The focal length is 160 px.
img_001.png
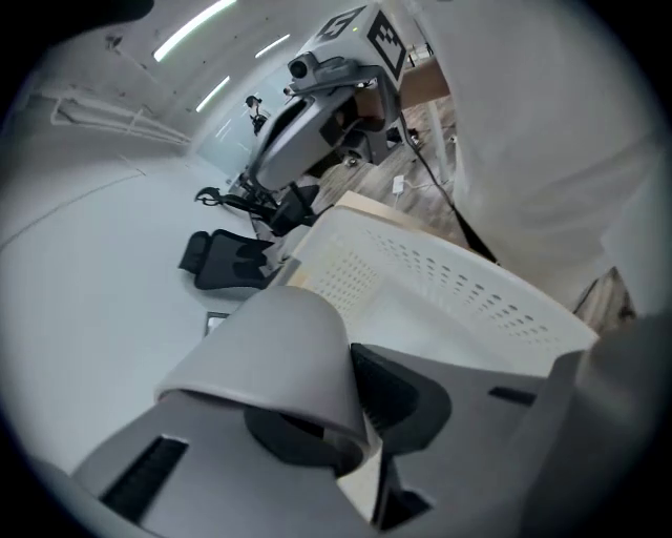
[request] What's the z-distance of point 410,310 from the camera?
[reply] ~11.3 in
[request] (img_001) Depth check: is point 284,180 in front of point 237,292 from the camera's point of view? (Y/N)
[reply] Y
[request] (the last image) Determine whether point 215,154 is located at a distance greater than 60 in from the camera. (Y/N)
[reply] Y
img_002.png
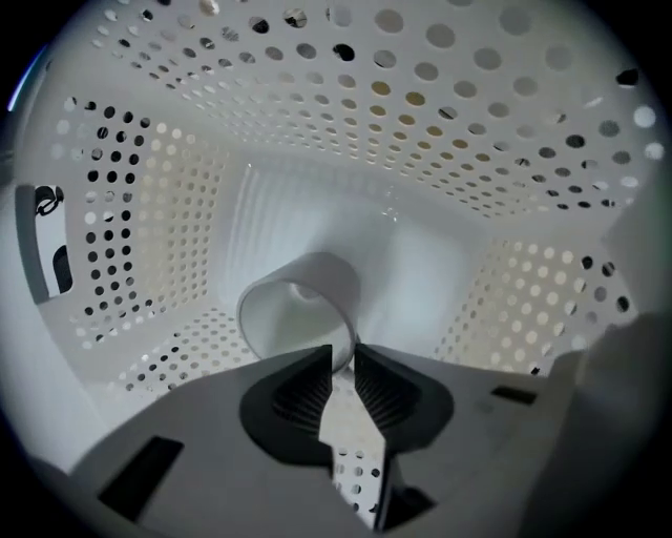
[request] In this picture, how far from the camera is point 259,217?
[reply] ~6.9 in
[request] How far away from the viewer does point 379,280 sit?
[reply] ~6.9 in
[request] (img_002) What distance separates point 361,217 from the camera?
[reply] ~6.3 in
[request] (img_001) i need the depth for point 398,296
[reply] ~12.2 in
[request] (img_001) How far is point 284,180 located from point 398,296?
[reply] ~11.4 in
